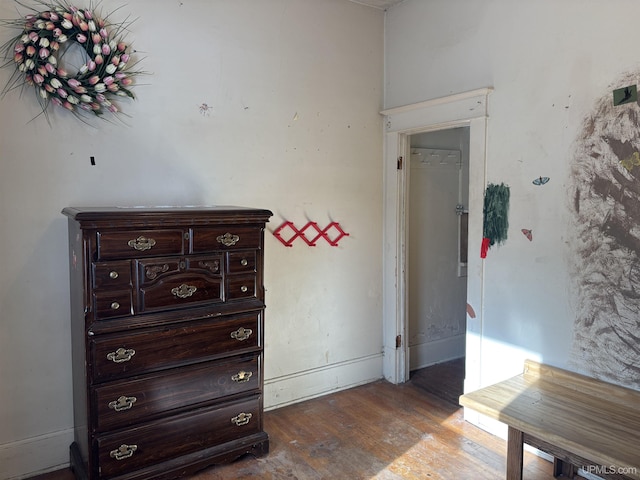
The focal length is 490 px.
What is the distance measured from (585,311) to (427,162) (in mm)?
1859

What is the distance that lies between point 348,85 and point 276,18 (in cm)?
69

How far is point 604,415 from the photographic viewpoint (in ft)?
7.25

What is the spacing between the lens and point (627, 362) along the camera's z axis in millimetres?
2322

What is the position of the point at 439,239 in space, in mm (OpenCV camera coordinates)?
(1015, -4, 4121)

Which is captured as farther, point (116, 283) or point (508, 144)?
point (508, 144)

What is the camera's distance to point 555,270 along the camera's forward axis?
2.60m

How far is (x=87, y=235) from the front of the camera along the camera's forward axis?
211 centimetres

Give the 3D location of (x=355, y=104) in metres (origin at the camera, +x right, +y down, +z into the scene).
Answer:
(0.26, -0.99, 3.55)

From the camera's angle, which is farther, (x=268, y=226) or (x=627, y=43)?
(x=268, y=226)

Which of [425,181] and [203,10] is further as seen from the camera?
[425,181]

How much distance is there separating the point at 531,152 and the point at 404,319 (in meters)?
1.61

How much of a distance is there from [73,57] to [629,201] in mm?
2823

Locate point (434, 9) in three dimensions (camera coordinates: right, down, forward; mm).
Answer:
(768, -1546, 3256)

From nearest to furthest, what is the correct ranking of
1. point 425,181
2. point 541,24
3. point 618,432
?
point 618,432 → point 541,24 → point 425,181

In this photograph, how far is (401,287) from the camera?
369 cm

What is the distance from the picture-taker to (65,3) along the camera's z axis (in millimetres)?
2451

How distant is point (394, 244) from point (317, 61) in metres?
1.43

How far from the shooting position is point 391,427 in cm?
303

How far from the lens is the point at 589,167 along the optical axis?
243 centimetres

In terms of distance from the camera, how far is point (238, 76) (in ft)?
9.95

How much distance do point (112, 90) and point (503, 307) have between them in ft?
8.20

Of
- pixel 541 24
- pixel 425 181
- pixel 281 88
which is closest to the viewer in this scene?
pixel 541 24
